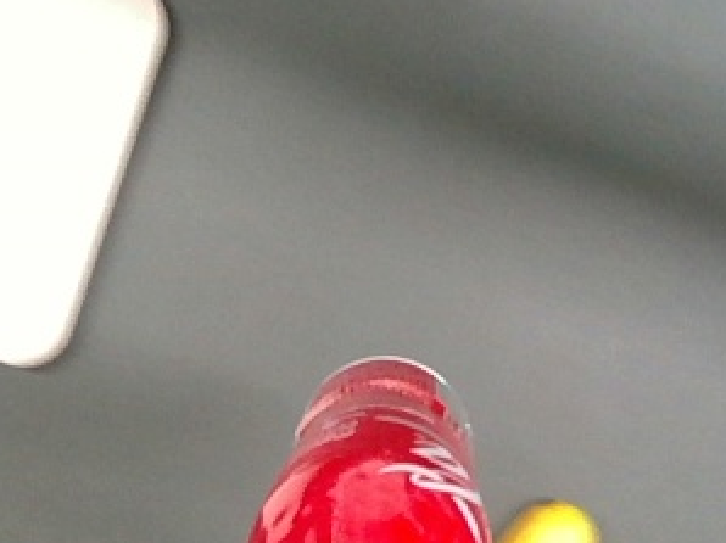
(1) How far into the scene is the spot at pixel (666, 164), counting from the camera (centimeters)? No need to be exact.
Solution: 62cm.
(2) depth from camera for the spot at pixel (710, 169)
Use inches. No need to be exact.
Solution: 24in.
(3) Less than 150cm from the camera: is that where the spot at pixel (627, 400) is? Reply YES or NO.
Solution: YES.
